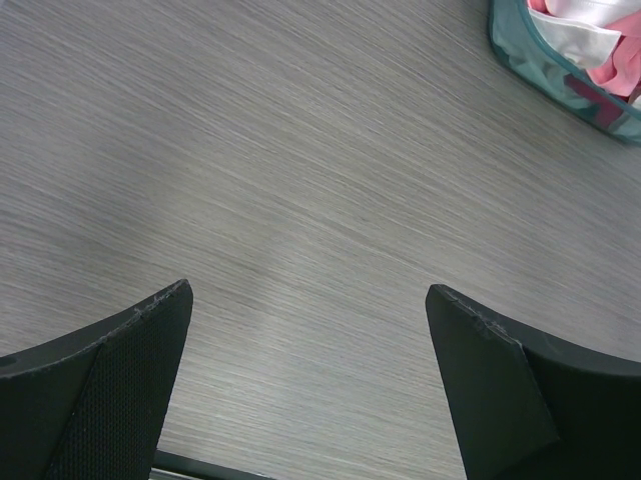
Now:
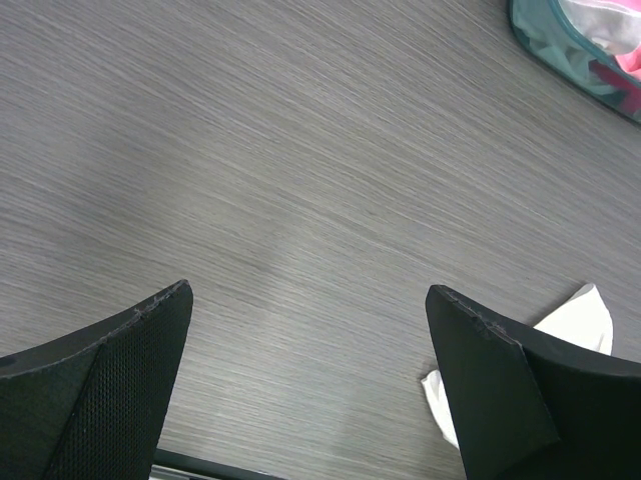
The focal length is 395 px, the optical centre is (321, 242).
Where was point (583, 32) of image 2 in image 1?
[556, 48]
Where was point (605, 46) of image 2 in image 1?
[577, 61]
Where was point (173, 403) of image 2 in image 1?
[173, 404]
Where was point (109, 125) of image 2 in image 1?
[115, 136]
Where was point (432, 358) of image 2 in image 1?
[426, 360]
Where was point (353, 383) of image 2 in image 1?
[349, 385]
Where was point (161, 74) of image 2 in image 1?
[164, 89]
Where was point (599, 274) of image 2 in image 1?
[584, 278]
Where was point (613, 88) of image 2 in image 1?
[588, 101]
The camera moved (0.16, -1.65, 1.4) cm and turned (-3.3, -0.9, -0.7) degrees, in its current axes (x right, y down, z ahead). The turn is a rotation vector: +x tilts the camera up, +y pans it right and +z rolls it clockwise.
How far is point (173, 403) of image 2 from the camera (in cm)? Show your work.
Same point in image 1: (173, 404)
Lens distortion: small
Without the rotation = (173, 404) rotated by (3.3, 0.9, 0.7) degrees = (181, 375)
Shift in y = 375 - 403 = -28 px
Pixels from centre = 375 - 242 = 133 px
Depth = (focal length * move down - pixels from centre * move ahead) / shift = (395 * (-1.65) - 133 * 1.4) / (-28) = (-651.75 - 186.2) / (-28) = -837.95 / (-28) = 29.9 cm
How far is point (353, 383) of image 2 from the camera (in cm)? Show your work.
Same point in image 1: (349, 385)
Lens distortion: small
Without the rotation = (349, 385) rotated by (3.3, 0.9, 0.7) degrees = (353, 360)
Shift in y = 360 - 383 = -23 px
Pixels from centre = 360 - 242 = 118 px
Depth = (focal length * move down - pixels from centre * move ahead) / shift = (395 * (-1.65) - 118 * 1.4) / (-23) = (-651.75 - 165.2) / (-23) = -816.95 / (-23) = 35.5 cm
